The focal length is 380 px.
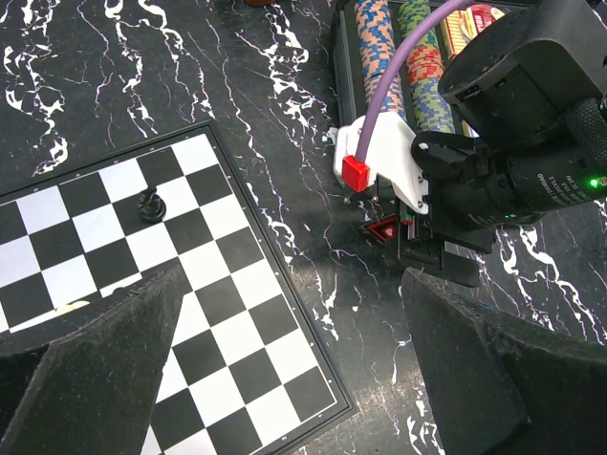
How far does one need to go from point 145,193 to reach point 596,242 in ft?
1.65

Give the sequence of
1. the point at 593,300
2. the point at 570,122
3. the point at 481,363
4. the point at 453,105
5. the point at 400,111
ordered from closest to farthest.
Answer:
the point at 481,363, the point at 570,122, the point at 453,105, the point at 400,111, the point at 593,300

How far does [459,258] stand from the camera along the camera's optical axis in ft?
1.04

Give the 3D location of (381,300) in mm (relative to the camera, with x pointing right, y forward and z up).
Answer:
(80, 381, -74)

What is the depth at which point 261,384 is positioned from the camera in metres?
0.32

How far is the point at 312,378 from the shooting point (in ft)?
1.07

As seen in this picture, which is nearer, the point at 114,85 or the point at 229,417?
the point at 229,417

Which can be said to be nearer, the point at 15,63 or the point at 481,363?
the point at 481,363

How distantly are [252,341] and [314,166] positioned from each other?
19.6 cm

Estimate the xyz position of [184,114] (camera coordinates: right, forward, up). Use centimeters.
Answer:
(-12.9, 40.3, 12.3)

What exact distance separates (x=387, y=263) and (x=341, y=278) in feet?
0.32

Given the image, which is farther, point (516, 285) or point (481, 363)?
point (516, 285)

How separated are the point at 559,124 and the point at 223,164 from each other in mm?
276

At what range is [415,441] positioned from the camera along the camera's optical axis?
1.136 feet

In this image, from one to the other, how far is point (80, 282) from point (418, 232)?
11.09 inches

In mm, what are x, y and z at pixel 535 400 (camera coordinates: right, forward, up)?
(43, 68, -32)

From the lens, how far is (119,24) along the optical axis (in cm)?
42.2

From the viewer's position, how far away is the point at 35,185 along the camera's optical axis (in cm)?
33.3

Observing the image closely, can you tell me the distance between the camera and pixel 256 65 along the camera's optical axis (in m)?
0.44

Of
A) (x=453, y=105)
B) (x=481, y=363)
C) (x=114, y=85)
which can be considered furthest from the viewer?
(x=114, y=85)

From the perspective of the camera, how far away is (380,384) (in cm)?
35.6

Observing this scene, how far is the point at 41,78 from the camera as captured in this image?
38.6 centimetres

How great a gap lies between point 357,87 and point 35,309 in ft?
1.18
